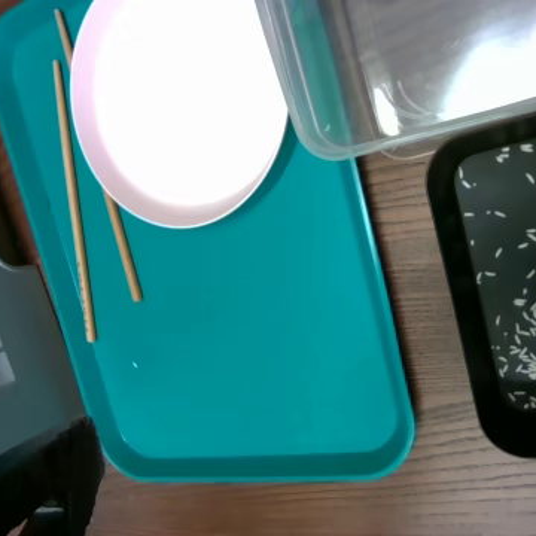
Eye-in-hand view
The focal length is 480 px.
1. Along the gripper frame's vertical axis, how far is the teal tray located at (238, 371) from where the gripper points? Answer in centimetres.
down 16.5 cm
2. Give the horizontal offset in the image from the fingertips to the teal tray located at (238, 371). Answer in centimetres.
left 7.4 cm
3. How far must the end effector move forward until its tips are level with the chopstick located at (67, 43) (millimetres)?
approximately 348 mm
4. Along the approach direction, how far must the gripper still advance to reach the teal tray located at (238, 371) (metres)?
approximately 0.243 m
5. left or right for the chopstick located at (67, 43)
left
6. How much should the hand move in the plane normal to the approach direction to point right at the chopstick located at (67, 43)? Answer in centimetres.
left 21.1 cm; up 7.4 cm
